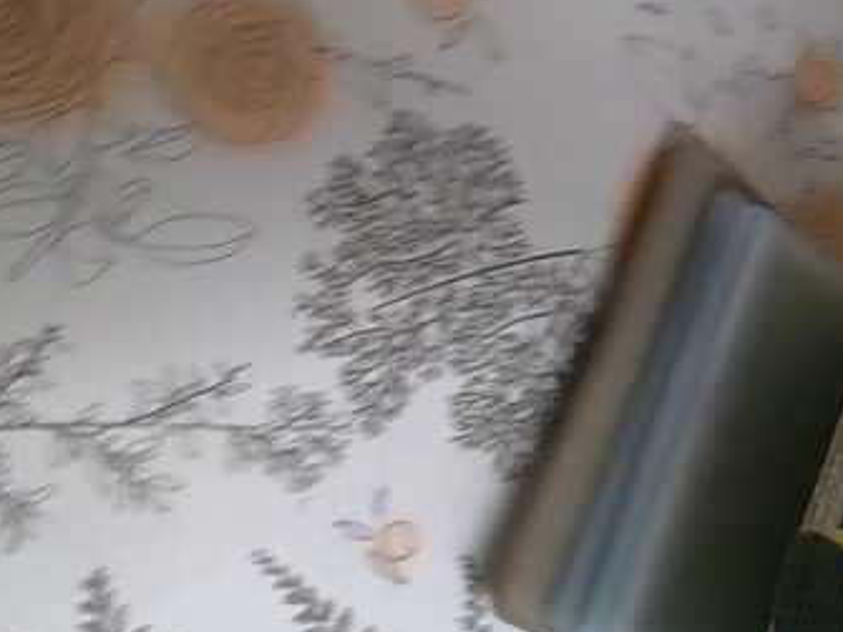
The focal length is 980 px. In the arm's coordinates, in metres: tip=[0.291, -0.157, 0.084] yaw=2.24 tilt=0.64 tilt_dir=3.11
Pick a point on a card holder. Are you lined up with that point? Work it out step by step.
Card holder: pixel (703, 462)
Where the gripper would land if it went straight down: (105, 450)
Gap right in the image ≈ 0.112 m
Gap up in the image ≈ -0.011 m
Image right, in the arm's axes = (cos(yaw), sin(yaw)) = (cos(2.24), sin(2.24)) = (-0.620, 0.784)
Image up, in the arm's axes = (-sin(yaw), cos(yaw)) = (-0.784, -0.620)
Move = gap right * image right + gap up * image up = 0.112 * (-0.620, 0.784) + (-0.011) * (-0.784, -0.620) = (-0.061, 0.095) m
Target = tip + move = (0.291, -0.157) + (-0.061, 0.095) = (0.230, -0.062) m
Distance to move = sqrt((-0.061)^2 + 0.095^2) = 0.113 m
Lined up (within 0.02 m)? 0.113 >= 0.02, so no
